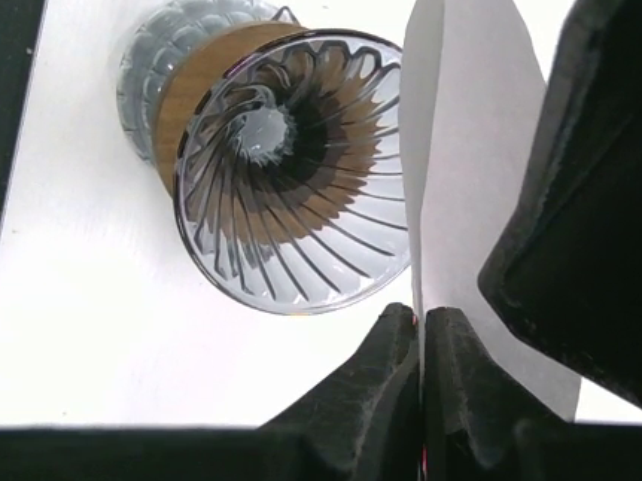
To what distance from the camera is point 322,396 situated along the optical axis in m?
0.09

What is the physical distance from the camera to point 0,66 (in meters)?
0.34

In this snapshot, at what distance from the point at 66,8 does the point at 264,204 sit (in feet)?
0.48

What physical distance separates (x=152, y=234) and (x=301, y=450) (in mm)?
379

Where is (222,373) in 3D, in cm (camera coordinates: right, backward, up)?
(-6.4, -45.8, -9.1)

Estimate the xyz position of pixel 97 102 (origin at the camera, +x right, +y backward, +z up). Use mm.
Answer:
(-115, -362, 73)

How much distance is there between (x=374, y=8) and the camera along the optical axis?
0.39 metres

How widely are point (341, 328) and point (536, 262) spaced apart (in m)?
0.40

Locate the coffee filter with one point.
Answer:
[471,146]

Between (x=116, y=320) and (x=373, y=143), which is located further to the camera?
(x=116, y=320)

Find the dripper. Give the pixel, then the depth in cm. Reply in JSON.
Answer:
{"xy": [285, 170], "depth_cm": 30.3}

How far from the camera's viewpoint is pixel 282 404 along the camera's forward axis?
49.0cm

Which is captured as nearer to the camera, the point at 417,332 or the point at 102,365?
the point at 417,332

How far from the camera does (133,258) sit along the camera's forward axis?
0.40m

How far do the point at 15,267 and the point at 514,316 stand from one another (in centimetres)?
34.4

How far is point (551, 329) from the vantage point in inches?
3.44

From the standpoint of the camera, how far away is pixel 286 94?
0.921 feet

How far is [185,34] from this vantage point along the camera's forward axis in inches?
12.73

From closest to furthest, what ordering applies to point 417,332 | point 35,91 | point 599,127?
point 599,127
point 417,332
point 35,91
